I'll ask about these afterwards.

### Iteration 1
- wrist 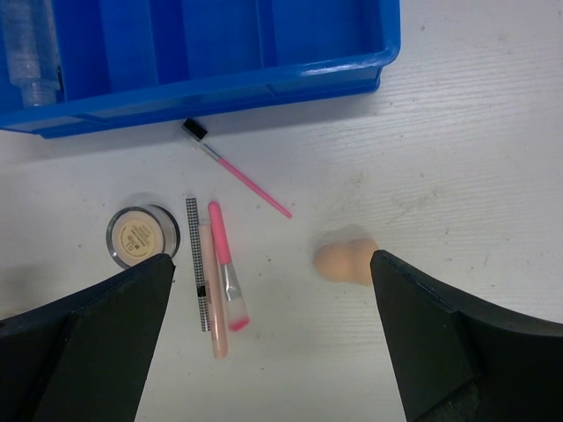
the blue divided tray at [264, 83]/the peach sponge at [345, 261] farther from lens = peach sponge
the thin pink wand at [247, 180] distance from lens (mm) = 318

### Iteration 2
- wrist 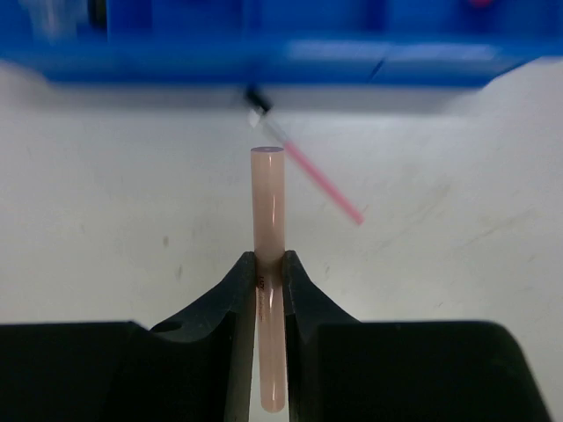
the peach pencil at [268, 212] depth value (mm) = 136
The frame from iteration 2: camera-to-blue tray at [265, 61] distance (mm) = 207
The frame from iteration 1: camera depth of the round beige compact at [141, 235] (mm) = 315
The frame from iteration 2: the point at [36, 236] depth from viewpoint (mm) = 284
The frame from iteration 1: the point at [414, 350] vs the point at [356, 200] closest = point at [414, 350]
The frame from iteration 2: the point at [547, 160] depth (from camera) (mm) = 254
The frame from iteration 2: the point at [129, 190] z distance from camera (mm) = 275
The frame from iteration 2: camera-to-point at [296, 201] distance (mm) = 268
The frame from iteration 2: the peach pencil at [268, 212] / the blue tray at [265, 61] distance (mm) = 115
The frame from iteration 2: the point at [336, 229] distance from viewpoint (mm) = 269
